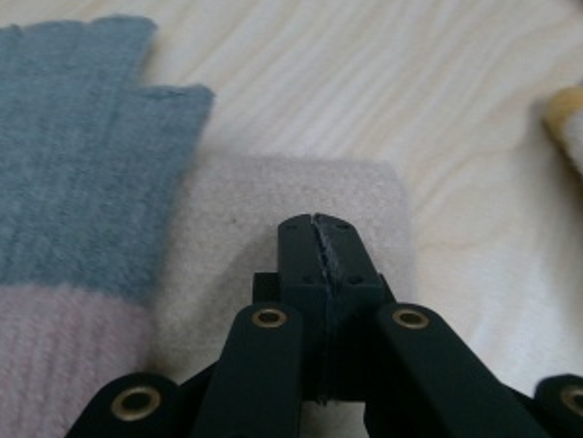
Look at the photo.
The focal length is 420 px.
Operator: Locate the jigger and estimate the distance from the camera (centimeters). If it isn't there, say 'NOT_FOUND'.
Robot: NOT_FOUND
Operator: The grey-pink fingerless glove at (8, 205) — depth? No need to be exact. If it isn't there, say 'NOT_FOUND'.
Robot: 11 centimeters.
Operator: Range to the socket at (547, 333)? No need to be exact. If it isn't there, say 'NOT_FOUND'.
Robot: NOT_FOUND
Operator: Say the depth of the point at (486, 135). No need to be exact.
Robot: 15 centimeters.
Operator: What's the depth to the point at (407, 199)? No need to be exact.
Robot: 14 centimeters.
